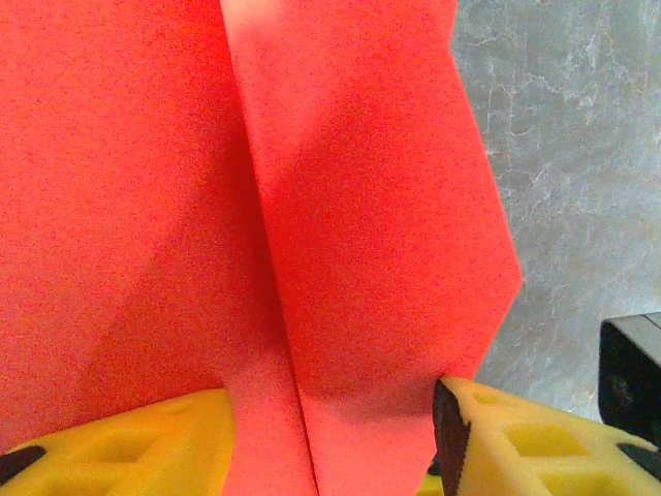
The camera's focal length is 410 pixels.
Please tell me the depth of the spot at pixel (103, 99) as seen from the camera. I need it in centimetres. Round it. Use a full sentence.
=> The camera is separated from the spot at pixel (103, 99) by 6 centimetres.
Please tell me the depth of the creased paper @ (351, 207) as seen from the camera. I need it in centimetres. Round it. Use a full sentence.
=> The camera is separated from the creased paper @ (351, 207) by 8 centimetres.
Please tell me the depth of the spot at pixel (70, 160) as seen from the camera. I need it in centimetres. Round it. Use a full sentence.
=> The camera is separated from the spot at pixel (70, 160) by 6 centimetres.
Please tell me the depth of the spot at pixel (289, 479) as seen from the camera. I need it in centimetres. Round it. Use a full sentence.
=> The camera is separated from the spot at pixel (289, 479) by 10 centimetres.
